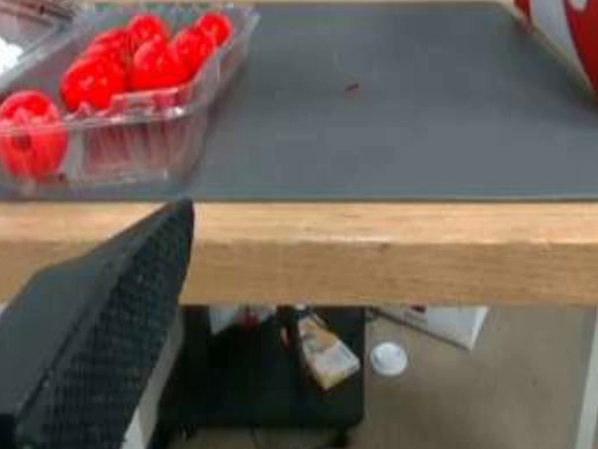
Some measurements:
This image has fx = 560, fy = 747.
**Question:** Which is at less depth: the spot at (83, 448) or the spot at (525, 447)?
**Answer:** The spot at (83, 448)

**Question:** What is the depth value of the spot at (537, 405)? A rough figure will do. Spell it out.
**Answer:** One hundred twenty-six centimetres

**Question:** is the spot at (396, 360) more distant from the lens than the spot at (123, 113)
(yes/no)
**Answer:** Yes

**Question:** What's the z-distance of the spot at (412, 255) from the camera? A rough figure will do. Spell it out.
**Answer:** Twenty centimetres

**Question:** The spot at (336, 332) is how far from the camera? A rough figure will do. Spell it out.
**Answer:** One hundred thirty-eight centimetres

